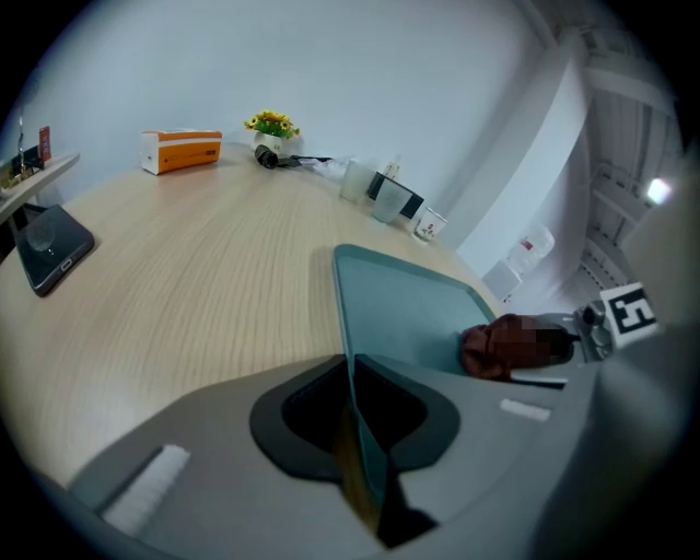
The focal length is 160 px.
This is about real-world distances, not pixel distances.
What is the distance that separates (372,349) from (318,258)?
0.12 m

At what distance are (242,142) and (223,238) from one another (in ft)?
2.65

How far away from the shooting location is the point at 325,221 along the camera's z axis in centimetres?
27.1

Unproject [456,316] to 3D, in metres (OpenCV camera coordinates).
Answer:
(0.158, 0.058, 0.214)

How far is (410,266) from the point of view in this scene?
0.818 feet

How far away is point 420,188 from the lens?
2.884ft

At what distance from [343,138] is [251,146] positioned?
432 mm

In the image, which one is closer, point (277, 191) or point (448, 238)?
point (277, 191)

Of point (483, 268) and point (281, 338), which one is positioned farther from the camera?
point (483, 268)

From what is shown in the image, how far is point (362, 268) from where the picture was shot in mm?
208

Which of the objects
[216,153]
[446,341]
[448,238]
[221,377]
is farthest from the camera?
[448,238]

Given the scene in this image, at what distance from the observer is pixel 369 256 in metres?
0.22

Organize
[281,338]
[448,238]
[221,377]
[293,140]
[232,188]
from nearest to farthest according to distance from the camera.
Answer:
1. [221,377]
2. [281,338]
3. [232,188]
4. [293,140]
5. [448,238]

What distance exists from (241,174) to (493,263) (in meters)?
1.54

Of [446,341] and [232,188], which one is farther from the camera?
[232,188]

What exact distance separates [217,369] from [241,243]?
0.12 m

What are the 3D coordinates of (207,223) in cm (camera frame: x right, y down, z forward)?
(-16.1, -6.1, 14.9)

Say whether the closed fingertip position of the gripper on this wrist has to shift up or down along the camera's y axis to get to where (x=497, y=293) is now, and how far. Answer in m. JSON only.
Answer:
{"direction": "down", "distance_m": 0.094}

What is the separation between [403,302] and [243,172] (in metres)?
0.42

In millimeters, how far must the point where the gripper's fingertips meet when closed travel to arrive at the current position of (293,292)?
76

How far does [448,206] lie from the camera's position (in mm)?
979

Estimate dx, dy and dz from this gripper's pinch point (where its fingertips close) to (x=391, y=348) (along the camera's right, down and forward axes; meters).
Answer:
(0.030, 0.012, 0.031)

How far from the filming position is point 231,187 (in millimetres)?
228

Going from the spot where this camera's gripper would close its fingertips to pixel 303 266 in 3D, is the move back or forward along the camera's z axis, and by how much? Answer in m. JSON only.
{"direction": "forward", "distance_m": 0.060}

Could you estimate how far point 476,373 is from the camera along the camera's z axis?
0.14 metres

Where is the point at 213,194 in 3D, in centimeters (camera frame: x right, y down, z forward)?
(-20.4, -12.6, 19.3)

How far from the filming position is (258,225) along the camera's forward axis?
186mm
